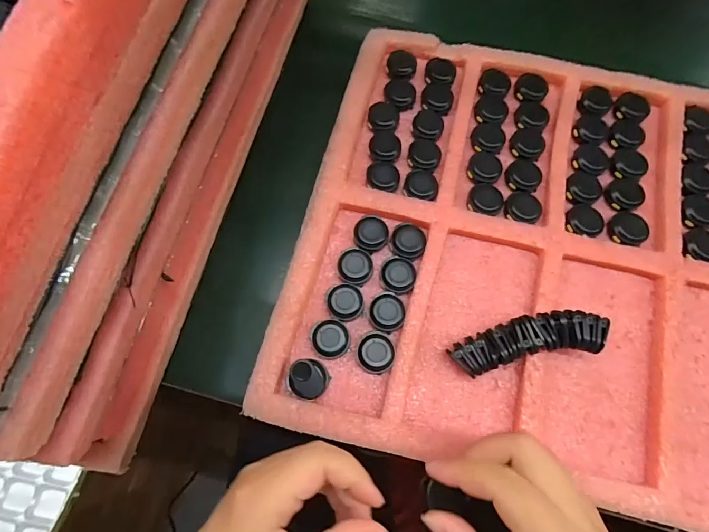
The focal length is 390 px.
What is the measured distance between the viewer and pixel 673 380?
0.957 feet

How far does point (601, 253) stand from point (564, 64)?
19.0 cm

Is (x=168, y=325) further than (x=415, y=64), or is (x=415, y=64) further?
(x=415, y=64)

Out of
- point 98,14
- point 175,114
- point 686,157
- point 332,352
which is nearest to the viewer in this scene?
point 98,14

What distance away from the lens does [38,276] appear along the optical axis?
16.9cm

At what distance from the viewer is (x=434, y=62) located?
0.379 m

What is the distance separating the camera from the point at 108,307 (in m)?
0.215

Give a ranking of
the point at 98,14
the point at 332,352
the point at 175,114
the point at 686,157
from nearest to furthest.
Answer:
1. the point at 98,14
2. the point at 175,114
3. the point at 332,352
4. the point at 686,157

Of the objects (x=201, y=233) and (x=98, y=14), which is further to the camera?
(x=201, y=233)

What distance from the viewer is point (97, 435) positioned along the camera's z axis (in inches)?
10.40

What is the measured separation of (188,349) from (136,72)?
0.213 meters

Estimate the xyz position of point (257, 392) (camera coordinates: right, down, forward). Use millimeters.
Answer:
(-71, 92, 283)

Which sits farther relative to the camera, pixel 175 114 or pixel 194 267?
pixel 194 267

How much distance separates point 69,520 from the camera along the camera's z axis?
51.0cm

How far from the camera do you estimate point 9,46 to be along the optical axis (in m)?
0.144

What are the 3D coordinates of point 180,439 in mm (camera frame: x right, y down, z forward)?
(-349, 349, 781)

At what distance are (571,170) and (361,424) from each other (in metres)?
0.283

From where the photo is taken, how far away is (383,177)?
13.32 inches

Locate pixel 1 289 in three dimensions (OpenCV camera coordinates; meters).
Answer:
(-0.137, 0.009, 0.151)

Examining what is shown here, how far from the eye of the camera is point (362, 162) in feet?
1.174

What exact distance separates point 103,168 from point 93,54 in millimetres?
50

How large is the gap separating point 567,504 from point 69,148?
283 mm

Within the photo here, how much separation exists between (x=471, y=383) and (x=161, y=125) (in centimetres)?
27.4
